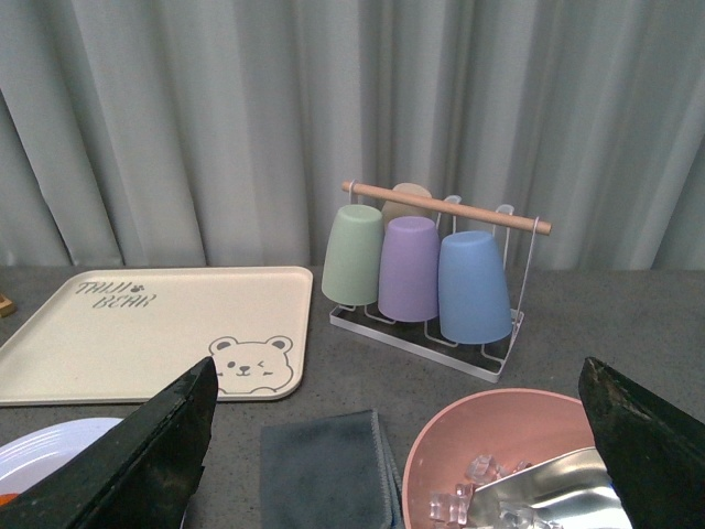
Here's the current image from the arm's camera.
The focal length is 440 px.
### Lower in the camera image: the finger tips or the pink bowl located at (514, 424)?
The pink bowl located at (514, 424) is lower in the camera image.

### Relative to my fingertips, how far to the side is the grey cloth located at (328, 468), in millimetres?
Looks like 31 mm left.

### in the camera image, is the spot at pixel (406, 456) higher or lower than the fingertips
In the camera image, the spot at pixel (406, 456) appears lower than the fingertips.

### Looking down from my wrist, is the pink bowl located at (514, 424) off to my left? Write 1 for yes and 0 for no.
0

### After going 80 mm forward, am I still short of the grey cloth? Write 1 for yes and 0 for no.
1

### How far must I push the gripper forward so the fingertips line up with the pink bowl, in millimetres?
Looks like 177 mm.

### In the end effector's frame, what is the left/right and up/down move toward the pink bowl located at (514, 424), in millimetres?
You'd move 128 mm right and 227 mm down.

